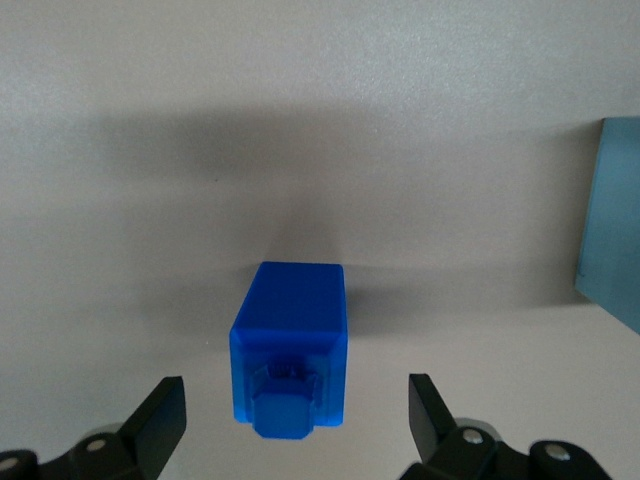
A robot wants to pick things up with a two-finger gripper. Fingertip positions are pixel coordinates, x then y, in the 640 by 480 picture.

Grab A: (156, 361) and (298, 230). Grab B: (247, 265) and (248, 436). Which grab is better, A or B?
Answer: B

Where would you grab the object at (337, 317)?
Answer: [[213, 357], [371, 362]]

